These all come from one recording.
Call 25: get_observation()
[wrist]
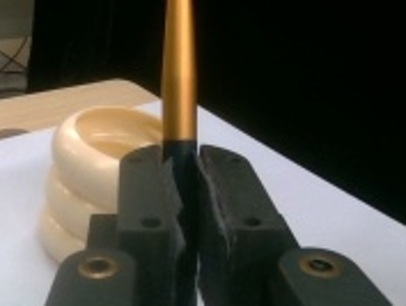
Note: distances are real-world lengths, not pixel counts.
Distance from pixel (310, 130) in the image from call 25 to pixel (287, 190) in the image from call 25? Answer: about 0.702 meters
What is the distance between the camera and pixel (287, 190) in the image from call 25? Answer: about 0.546 meters
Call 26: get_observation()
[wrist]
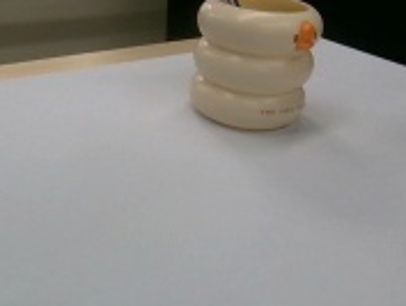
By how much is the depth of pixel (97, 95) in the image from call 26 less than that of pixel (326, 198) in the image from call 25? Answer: 0.085 meters
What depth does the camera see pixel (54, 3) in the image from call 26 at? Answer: about 1.666 meters
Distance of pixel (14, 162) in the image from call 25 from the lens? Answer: about 0.435 meters
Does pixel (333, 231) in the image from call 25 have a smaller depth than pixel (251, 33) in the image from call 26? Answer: no
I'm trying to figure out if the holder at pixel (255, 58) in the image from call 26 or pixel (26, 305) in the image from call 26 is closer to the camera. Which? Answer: pixel (26, 305) in the image from call 26
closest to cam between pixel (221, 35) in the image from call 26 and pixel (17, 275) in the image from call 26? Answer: pixel (17, 275) in the image from call 26
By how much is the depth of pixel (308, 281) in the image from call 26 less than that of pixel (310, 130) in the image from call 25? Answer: 0.947 meters
